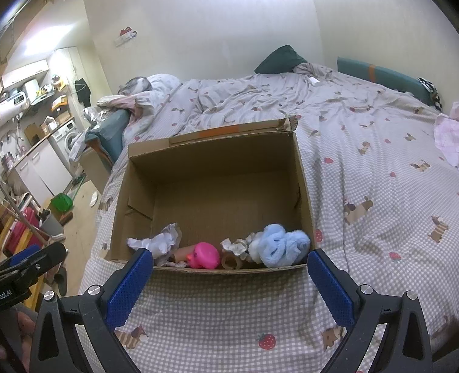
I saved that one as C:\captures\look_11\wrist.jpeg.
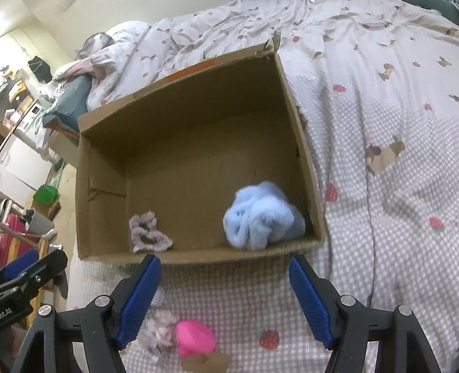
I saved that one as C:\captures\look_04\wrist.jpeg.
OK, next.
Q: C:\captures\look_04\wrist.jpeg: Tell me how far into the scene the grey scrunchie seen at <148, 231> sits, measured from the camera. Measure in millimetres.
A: 289 mm
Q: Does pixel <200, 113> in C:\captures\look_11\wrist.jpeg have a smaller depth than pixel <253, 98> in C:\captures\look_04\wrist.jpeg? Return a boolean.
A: false
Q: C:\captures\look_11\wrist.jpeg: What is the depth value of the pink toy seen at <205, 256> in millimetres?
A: 257 mm
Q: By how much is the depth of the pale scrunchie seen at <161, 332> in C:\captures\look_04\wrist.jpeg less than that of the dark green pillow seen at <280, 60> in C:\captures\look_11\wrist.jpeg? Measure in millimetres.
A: 1032 mm
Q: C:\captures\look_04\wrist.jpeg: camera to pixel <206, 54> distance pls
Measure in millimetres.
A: 588 mm
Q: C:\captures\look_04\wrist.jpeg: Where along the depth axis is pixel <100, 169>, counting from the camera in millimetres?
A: 285 mm
